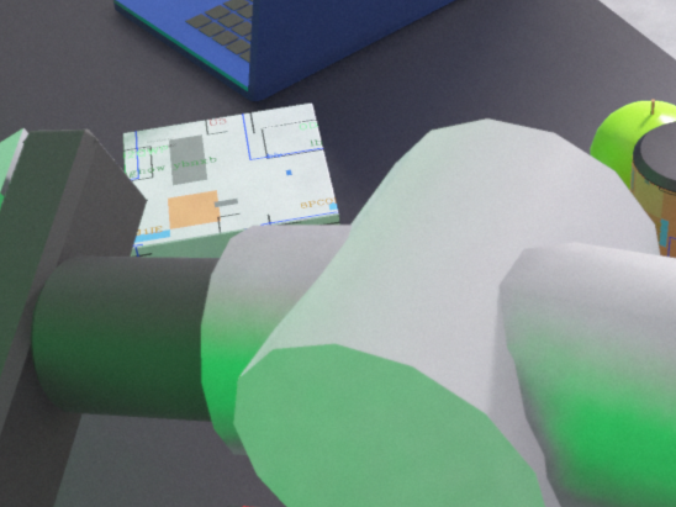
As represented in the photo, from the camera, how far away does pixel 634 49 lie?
100.0cm

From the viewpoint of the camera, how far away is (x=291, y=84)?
1.004 meters

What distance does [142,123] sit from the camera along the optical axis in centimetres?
98.6

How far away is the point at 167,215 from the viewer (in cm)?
84.9

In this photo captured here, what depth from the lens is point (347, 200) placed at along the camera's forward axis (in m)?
0.893

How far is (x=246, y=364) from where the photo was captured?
1.280 ft

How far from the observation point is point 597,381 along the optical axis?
1.074 ft

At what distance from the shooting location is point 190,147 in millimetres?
904

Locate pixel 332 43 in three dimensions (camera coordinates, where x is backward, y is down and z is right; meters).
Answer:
(-1.003, -0.161, -0.004)

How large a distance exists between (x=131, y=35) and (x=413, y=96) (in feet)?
0.853

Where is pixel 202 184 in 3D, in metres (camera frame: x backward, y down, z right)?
(-0.870, -0.046, -0.090)

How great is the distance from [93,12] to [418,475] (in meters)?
0.836

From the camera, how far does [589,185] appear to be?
0.394 m

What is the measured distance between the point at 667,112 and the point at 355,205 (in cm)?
21.6

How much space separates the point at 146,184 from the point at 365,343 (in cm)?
55.7

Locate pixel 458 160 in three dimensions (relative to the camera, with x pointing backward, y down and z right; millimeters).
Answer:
(-396, -28, 37)

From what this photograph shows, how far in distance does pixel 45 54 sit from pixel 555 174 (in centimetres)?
76.1
